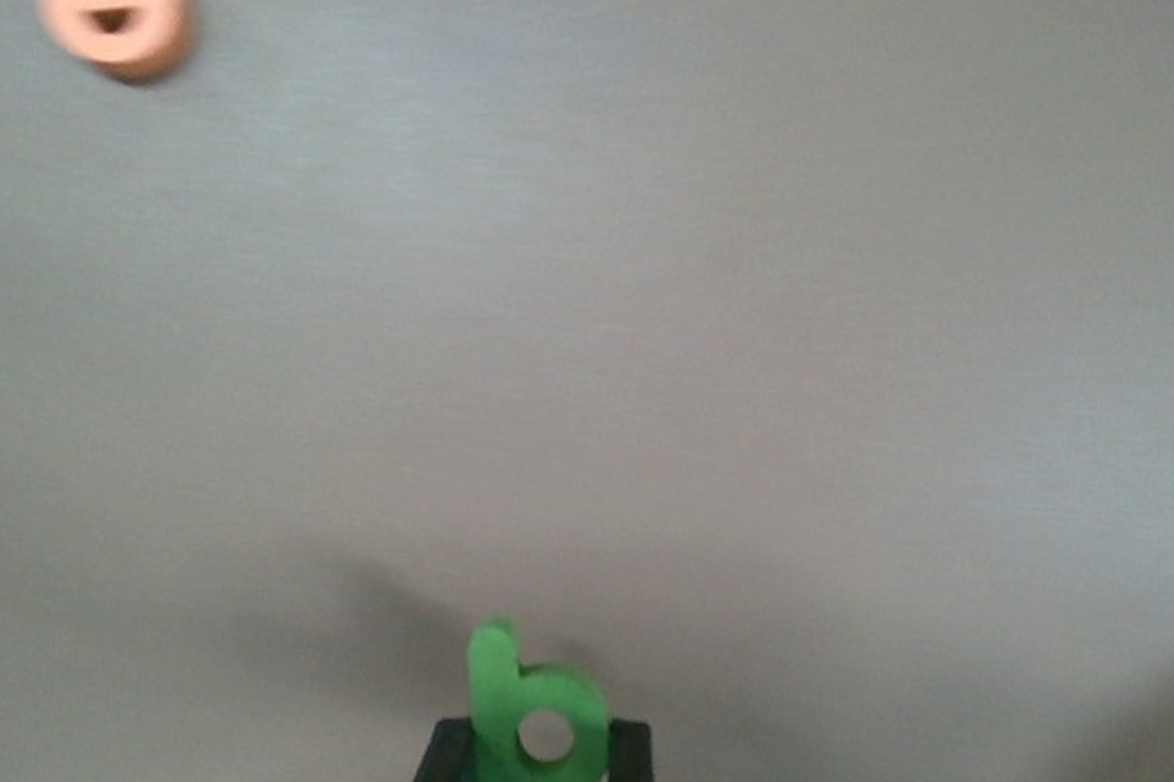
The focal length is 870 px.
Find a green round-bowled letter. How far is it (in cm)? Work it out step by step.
Pixel: (511, 691)
Edges: (473, 713), (608, 713)
Apparent span = 608 - 473 = 135 px
Actual span ~ 2.4 cm
Depth = focal length * actual span / apparent span = 870 * 2.4 / 135 = 15.5 cm
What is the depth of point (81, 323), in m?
0.187
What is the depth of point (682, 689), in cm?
20.0
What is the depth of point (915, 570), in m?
0.201
